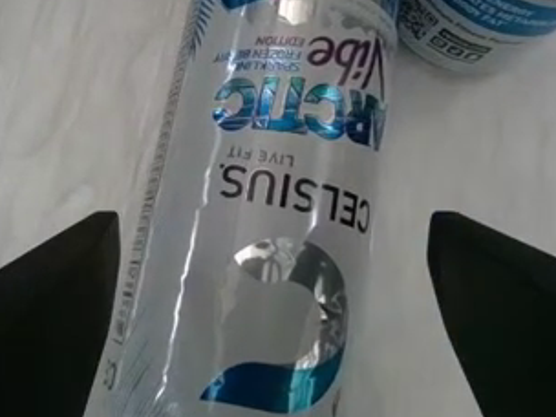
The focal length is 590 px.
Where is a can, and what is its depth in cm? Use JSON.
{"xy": [249, 251], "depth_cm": 11.9}
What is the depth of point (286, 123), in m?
0.126
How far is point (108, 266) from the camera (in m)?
0.096
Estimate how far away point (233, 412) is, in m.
0.110
